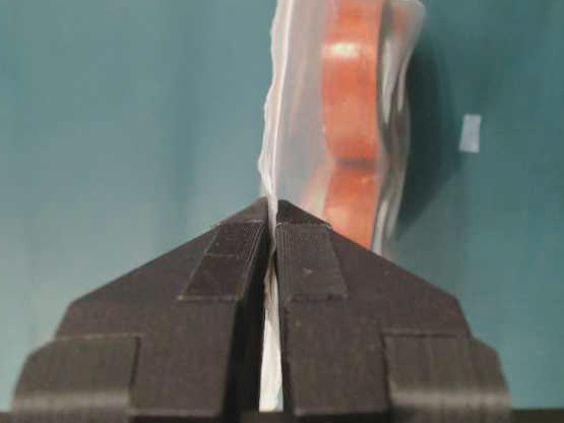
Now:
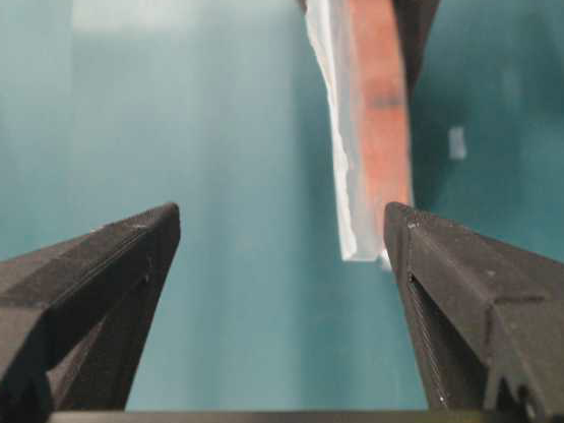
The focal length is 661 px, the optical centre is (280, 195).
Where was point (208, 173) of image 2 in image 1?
[173, 125]
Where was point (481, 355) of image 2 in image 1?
on the gripper
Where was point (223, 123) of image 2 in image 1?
[192, 67]
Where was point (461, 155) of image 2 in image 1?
[473, 147]
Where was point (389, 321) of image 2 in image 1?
hidden
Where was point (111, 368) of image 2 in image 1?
on the gripper
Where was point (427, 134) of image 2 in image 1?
[434, 119]
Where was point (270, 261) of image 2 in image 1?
hidden
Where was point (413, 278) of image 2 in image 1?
on the gripper
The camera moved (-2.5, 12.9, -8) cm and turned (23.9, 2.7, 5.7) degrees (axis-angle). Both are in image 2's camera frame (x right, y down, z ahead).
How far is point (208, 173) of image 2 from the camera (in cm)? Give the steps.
Same point in image 1: (173, 125)
Lens distortion: small
Without the rotation = (173, 125) rotated by (-23.9, -2.7, -5.7) degrees = (142, 422)
Shift in y = 422 − 173 = 249 px
Pixels from centre = 422 − 195 = 227 px
Depth = (focal length × move down − pixels from centre × move ahead) / shift = (661 × 12.9 − 227 × (-8)) / 249 = (8526.9 − (-1816)) / 249 = 10342.9 / 249 = 41.5 cm
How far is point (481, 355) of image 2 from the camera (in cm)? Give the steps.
Same point in image 1: it moves with the camera, so can't triangulate
Estimated depth ≈ 9.5 cm
